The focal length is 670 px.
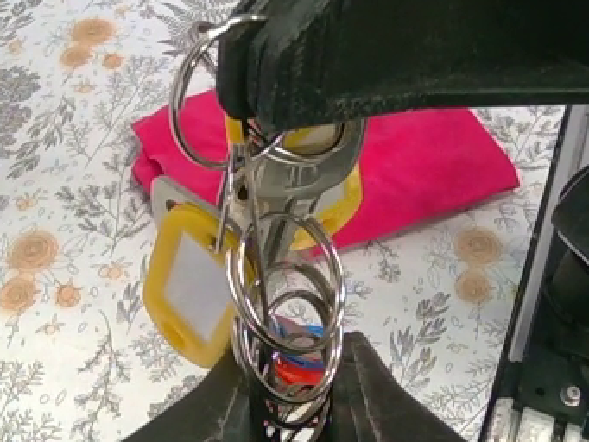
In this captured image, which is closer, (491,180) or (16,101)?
(491,180)

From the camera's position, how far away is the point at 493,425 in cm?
44.8

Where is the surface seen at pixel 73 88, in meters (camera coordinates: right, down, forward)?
(-0.211, -0.126, 0.656)

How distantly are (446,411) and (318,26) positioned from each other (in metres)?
0.409

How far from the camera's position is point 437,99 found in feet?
0.363

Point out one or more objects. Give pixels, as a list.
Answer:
- keys (192, 297)
- keyring (278, 344)

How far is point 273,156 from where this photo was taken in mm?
115

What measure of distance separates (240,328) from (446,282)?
0.416m

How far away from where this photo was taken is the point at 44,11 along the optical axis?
2.407 ft

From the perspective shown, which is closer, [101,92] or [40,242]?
[40,242]

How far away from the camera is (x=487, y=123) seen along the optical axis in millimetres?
629

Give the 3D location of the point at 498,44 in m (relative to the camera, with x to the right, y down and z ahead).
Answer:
(0.036, -0.031, 0.119)

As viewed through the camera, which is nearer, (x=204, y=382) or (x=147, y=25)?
(x=204, y=382)

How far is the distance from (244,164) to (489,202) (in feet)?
1.588

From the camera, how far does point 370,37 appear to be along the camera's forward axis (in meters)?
0.096

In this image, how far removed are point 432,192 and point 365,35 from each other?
471 millimetres

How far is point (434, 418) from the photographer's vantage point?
9.2 cm

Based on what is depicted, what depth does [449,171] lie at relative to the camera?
0.570 metres
